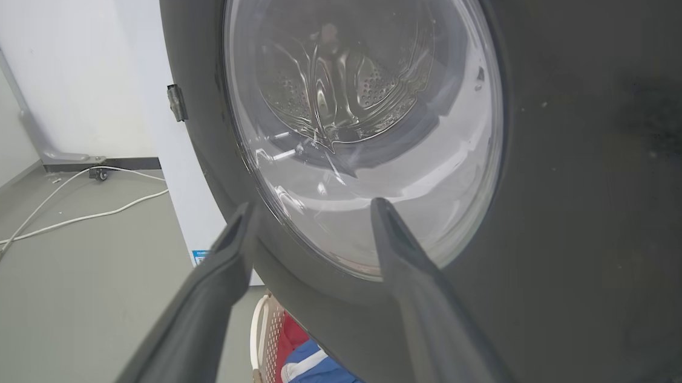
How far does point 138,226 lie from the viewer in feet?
2.70

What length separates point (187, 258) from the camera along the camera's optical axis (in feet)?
2.42

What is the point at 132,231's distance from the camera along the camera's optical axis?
2.658 ft

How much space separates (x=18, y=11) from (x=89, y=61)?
0.679 ft

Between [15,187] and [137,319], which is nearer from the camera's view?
[137,319]

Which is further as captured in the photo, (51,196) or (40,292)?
(51,196)

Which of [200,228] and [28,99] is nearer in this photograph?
[200,228]

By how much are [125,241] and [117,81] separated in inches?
20.10

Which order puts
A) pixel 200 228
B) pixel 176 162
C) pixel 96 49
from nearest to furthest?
pixel 176 162, pixel 200 228, pixel 96 49

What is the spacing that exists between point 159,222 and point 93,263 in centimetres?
18.6

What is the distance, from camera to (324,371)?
43.9 cm

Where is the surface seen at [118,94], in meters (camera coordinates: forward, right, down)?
(0.905, -0.718, -0.313)

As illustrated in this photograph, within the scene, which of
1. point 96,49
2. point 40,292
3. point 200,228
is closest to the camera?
point 200,228

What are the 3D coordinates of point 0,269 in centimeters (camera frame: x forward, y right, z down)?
(67.2, -86.0, 19.8)

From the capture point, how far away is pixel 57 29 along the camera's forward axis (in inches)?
30.31

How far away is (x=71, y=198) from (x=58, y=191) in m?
0.09

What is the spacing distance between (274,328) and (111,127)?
3.070ft

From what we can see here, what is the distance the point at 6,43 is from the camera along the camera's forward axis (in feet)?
2.51

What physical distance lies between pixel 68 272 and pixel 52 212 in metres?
0.32

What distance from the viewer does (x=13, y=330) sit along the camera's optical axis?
0.55 metres

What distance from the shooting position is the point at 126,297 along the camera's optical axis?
63.5 cm

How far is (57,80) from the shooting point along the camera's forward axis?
84.8 cm

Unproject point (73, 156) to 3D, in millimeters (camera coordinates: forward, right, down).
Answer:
(990, -955, -126)
